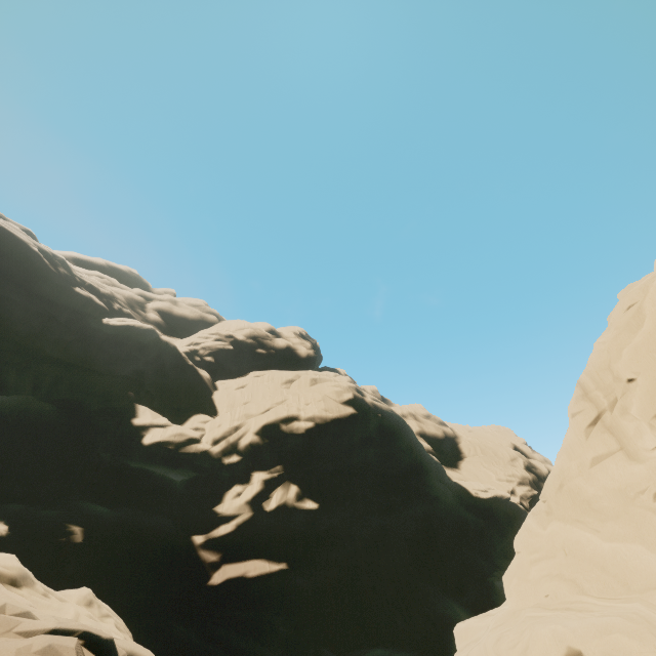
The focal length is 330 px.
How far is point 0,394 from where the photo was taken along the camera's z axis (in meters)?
38.4

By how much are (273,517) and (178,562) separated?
9.83 m

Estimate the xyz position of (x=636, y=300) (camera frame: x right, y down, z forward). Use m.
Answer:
(17.08, -1.51, 18.19)

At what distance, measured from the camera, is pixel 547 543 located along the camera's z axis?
52.2ft

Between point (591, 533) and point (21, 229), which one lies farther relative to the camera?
point (21, 229)

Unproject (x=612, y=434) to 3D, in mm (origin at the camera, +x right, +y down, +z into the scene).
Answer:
(14241, 5311, 16422)

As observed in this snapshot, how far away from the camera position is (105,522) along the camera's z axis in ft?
90.2

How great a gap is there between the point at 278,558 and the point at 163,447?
676 inches

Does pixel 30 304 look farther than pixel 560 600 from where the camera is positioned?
Yes

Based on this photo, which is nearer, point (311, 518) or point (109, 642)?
point (109, 642)

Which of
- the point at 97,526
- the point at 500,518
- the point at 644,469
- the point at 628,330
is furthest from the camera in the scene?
the point at 500,518

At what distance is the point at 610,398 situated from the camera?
1720cm

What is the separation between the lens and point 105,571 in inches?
989

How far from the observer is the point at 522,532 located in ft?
57.3

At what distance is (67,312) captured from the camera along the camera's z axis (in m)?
50.5

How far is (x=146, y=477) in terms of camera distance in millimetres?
36312

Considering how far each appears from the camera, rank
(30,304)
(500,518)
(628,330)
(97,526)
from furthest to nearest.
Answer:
(500,518) → (30,304) → (97,526) → (628,330)

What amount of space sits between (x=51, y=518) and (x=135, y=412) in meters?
15.8

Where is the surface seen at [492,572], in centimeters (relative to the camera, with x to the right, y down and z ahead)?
(2259, 3356, 4503)

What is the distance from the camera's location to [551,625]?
11422mm

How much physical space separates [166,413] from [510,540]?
59.3 meters

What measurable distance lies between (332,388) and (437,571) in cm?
2627

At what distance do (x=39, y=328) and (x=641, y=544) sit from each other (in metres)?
62.7
